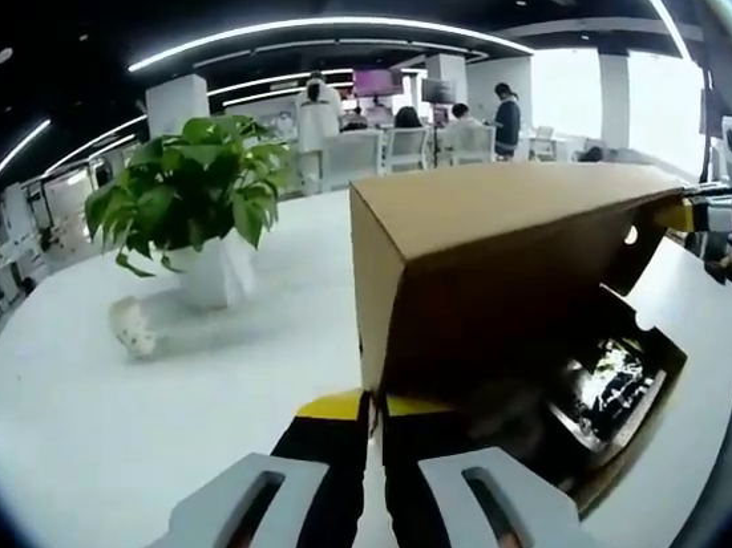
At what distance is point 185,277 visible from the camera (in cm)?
38.6

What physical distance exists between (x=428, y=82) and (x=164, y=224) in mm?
4033

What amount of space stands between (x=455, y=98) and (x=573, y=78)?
2.792 metres

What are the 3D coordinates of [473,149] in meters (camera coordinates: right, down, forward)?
(1.219, -1.402, 2.802)

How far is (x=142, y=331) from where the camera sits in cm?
33.0

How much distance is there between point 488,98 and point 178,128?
21.810ft

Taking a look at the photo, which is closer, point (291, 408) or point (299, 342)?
point (291, 408)

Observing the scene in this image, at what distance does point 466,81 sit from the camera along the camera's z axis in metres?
5.697

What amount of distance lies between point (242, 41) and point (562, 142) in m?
5.656

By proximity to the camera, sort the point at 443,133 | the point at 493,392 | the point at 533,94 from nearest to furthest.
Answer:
the point at 493,392, the point at 443,133, the point at 533,94

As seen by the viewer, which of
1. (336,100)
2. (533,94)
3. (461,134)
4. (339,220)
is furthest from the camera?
(533,94)

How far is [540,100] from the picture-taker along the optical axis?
13.401 ft

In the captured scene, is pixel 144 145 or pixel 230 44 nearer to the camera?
pixel 144 145

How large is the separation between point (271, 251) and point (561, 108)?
590.0 cm

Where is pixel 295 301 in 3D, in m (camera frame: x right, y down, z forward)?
(-0.112, 0.045, 0.439)

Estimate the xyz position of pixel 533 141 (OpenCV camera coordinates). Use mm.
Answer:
(2729, -2133, 3625)

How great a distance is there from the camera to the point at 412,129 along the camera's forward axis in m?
2.484

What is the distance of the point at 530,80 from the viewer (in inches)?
160.88

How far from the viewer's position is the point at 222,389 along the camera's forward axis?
0.962ft

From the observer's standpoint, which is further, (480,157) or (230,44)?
(230,44)

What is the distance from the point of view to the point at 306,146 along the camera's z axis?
2351 millimetres

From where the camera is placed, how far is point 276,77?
5.049 meters

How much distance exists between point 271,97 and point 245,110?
2.283 ft
